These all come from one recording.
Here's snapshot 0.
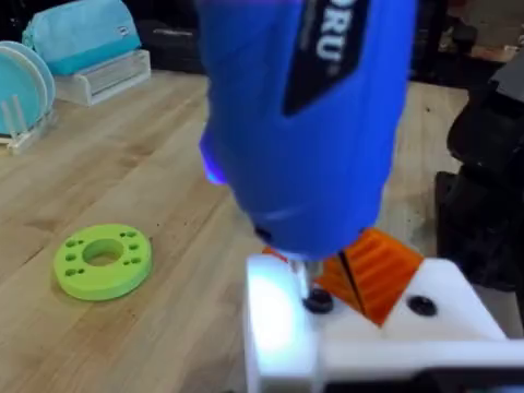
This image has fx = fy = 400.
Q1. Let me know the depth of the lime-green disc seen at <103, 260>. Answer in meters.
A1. 0.385 m

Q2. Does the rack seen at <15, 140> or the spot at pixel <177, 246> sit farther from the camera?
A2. the rack seen at <15, 140>

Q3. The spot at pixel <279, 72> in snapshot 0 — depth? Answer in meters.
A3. 0.098 m

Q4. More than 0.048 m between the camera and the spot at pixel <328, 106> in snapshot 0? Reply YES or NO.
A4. YES

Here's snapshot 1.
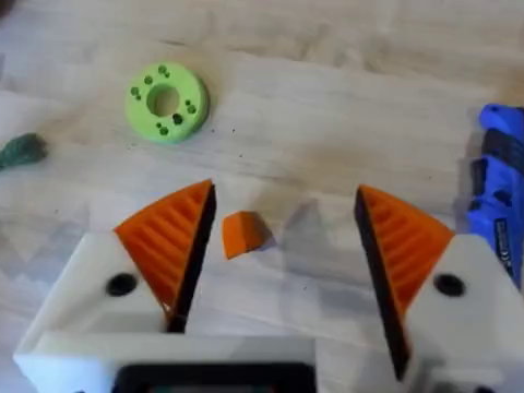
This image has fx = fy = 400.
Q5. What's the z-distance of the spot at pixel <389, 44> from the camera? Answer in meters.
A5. 0.423 m

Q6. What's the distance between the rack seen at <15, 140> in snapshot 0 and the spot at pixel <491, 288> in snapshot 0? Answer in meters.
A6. 0.611 m

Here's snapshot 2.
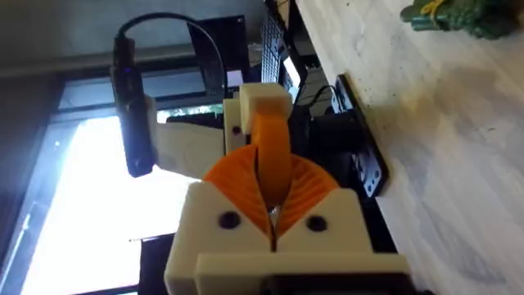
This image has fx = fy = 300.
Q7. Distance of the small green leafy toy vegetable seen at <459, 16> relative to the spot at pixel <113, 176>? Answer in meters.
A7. 3.035 m

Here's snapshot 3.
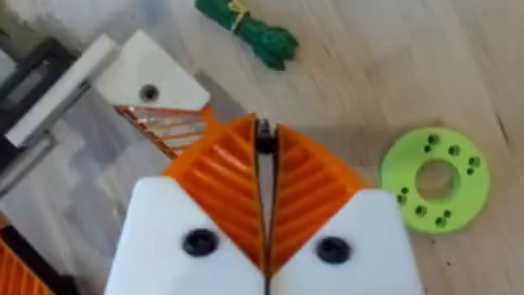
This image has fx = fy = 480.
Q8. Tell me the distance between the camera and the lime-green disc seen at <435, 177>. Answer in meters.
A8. 0.428 m

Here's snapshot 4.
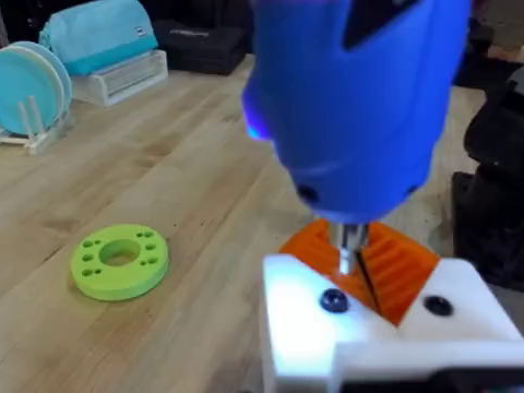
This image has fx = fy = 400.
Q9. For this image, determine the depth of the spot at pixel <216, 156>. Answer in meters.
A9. 0.573 m

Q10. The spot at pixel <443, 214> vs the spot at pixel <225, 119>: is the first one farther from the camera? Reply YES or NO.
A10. NO

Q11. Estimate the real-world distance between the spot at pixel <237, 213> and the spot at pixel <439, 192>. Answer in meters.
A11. 0.271 m

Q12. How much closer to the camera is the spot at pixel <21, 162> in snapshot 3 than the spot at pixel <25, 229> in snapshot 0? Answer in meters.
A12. 0.146 m

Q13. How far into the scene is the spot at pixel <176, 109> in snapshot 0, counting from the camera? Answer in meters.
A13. 0.697 m

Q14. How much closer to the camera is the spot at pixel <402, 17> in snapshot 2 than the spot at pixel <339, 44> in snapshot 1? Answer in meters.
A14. 0.162 m

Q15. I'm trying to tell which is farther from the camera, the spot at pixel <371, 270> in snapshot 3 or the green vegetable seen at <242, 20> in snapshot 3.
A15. the green vegetable seen at <242, 20> in snapshot 3

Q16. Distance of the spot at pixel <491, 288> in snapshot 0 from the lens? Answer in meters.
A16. 0.407 m

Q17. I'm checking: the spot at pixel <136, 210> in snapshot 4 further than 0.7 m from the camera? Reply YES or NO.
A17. NO

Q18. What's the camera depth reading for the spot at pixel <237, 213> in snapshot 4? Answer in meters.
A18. 0.469 m

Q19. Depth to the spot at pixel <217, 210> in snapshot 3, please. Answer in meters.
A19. 0.161 m

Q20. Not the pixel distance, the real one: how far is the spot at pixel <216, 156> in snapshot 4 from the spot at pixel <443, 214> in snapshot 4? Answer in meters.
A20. 0.309 m

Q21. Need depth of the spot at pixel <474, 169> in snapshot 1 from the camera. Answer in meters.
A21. 0.380 m

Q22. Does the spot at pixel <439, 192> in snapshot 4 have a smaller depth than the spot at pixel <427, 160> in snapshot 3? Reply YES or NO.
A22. NO

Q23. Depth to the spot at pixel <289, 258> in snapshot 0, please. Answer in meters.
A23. 0.117 m

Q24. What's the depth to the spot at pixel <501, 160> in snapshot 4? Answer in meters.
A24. 0.380 m

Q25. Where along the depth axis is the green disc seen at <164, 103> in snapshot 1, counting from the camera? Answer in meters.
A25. 0.456 m

